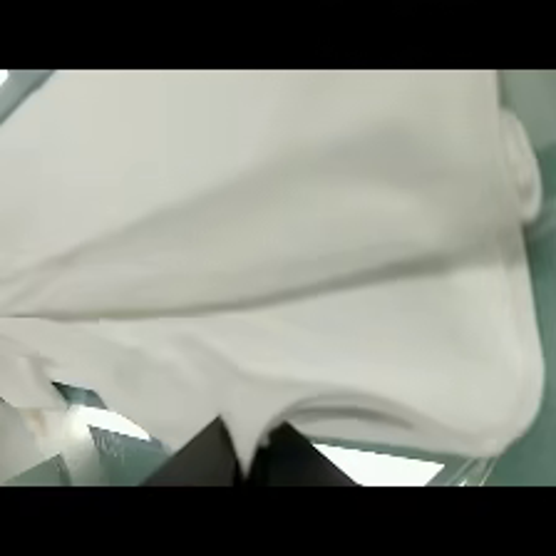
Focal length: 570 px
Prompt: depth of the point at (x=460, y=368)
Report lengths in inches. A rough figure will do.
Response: Approx. 9 inches.

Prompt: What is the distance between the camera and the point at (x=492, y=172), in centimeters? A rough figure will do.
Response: Approx. 19 centimeters.

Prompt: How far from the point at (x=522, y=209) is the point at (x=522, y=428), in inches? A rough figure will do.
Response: Approx. 3 inches.

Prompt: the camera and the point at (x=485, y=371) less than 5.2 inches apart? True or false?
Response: False.

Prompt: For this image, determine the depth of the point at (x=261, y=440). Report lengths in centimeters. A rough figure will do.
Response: Approx. 17 centimeters.

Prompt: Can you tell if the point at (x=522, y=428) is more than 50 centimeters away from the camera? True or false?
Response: False.

